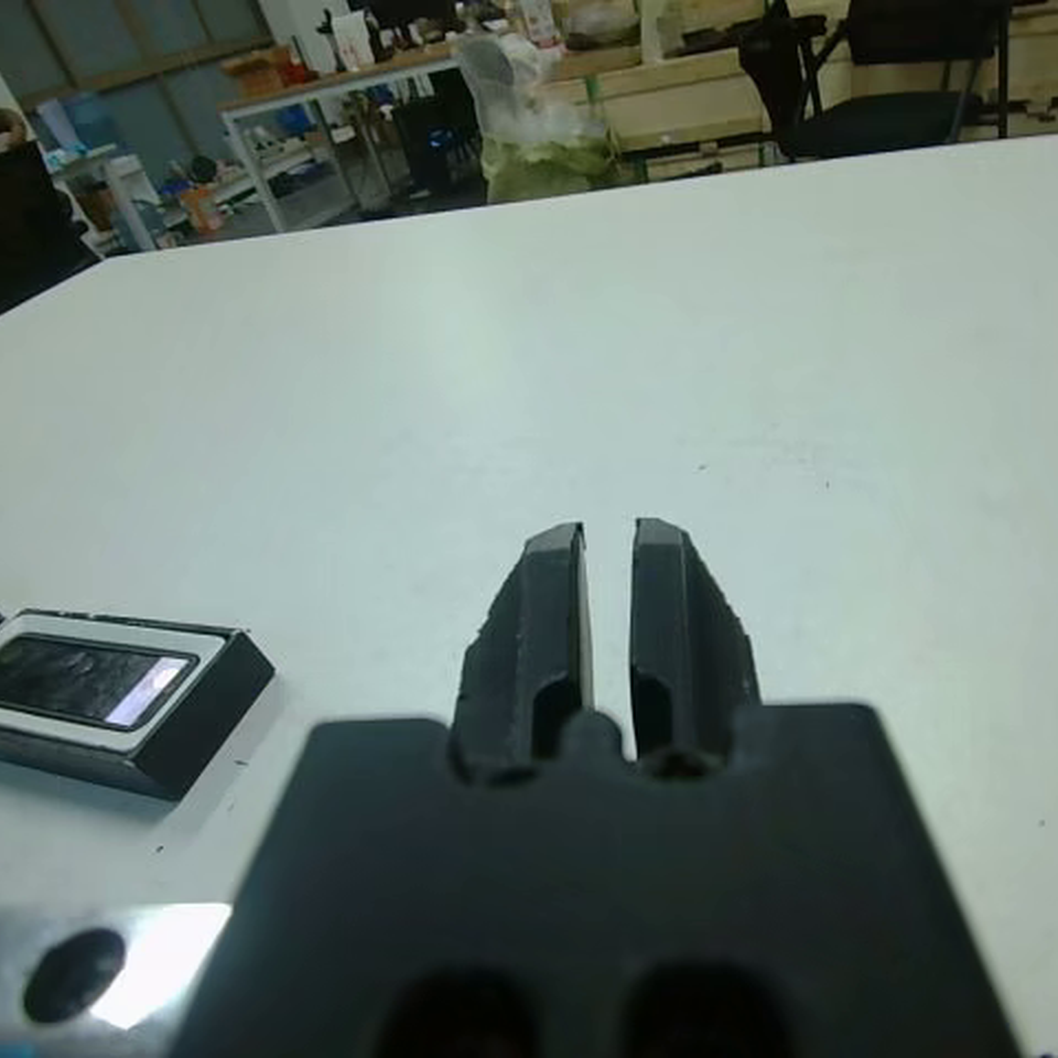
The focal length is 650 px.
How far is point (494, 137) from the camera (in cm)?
225.2
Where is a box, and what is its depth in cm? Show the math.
Position in the image: (217, 673)
Endpoints: (75, 777), (113, 618)
Size in the image = √((113 − 75)² + (777 − 618)²) = 163 px
True size ≈ 5.3 cm
Depth = focal length × true size ÷ size in the image = 650 × 5.3 ÷ 163 = 21.1 cm
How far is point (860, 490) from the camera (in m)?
0.23
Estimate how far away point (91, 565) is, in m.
0.30
